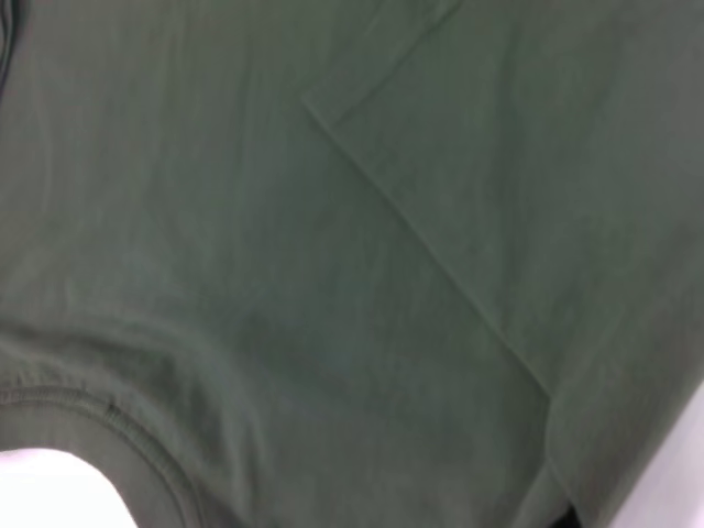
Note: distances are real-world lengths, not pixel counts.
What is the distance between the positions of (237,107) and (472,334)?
13.6 centimetres

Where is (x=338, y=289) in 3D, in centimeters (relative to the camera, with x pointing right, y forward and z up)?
(-0.7, 23.8, -0.9)

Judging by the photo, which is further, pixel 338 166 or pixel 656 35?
pixel 338 166

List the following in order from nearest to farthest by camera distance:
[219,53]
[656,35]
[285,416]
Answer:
[656,35] → [285,416] → [219,53]

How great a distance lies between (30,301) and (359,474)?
0.608 ft

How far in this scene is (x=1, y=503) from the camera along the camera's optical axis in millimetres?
314

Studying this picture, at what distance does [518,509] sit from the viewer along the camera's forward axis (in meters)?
0.199

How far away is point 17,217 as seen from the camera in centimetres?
32.8

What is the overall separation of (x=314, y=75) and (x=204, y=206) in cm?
6.9

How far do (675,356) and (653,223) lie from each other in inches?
1.49

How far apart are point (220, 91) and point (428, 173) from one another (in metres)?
0.104

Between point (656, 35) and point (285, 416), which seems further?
point (285, 416)

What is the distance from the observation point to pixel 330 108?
25.1cm

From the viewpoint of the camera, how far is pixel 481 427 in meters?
0.207

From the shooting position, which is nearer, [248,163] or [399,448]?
[399,448]

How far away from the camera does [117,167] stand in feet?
0.985

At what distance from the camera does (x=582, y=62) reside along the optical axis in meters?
0.207

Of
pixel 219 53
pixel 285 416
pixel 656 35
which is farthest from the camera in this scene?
pixel 219 53

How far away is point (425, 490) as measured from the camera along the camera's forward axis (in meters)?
0.212

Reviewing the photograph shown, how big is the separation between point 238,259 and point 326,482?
0.091m

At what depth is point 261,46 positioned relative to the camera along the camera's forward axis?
0.271 metres

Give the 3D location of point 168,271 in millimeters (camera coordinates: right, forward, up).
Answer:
(-79, 277, -2)

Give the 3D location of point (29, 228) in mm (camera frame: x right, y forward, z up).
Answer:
(-158, 323, 18)
